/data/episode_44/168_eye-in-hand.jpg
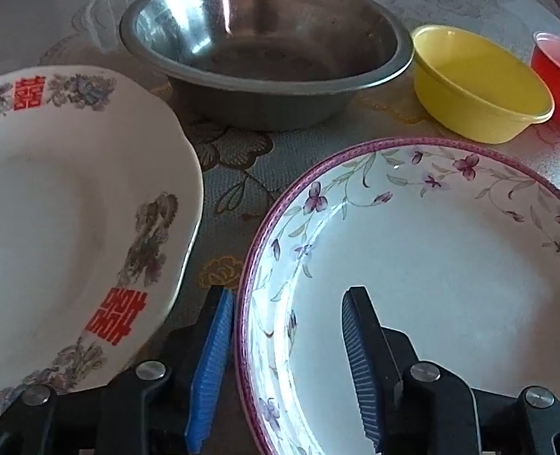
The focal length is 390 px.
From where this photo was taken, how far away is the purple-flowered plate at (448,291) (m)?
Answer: 0.17
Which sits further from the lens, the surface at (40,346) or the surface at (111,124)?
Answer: surface at (111,124)
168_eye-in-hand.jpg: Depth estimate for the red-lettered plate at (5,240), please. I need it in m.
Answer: 0.15
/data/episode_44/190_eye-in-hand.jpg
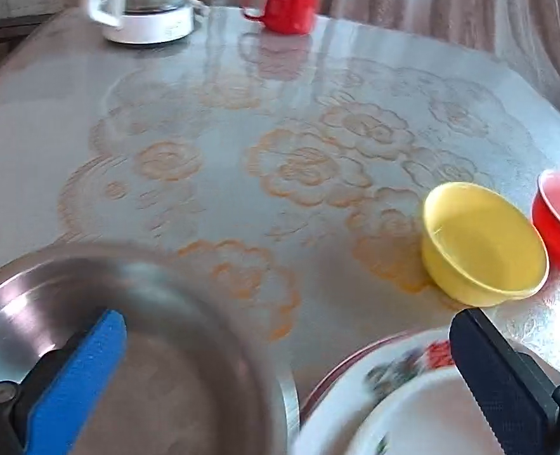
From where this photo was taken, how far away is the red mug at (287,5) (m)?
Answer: 0.53
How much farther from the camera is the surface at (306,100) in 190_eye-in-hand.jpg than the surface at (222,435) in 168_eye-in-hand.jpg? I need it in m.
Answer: 0.30
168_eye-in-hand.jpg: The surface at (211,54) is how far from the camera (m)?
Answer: 0.24
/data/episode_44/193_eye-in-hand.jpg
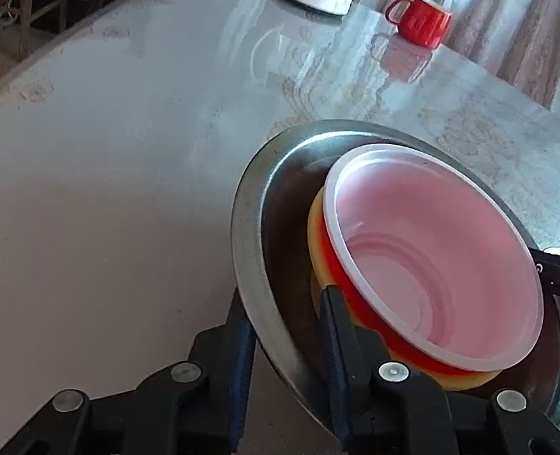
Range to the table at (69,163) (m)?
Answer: 0.19
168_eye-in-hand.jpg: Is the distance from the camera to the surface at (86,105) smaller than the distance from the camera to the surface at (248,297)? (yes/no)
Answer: No
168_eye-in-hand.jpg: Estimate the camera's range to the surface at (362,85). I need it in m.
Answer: 0.17
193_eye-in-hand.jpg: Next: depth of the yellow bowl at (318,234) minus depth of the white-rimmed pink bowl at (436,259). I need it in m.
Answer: -0.05
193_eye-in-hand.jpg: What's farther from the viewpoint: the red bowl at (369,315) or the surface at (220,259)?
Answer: surface at (220,259)
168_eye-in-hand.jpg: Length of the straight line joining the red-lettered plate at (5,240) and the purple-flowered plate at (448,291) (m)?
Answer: 0.21
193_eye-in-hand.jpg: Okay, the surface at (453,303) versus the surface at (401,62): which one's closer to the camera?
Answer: surface at (453,303)
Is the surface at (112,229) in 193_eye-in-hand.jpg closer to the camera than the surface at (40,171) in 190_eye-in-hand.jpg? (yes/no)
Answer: Yes
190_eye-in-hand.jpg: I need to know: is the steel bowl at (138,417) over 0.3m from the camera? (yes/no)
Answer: No
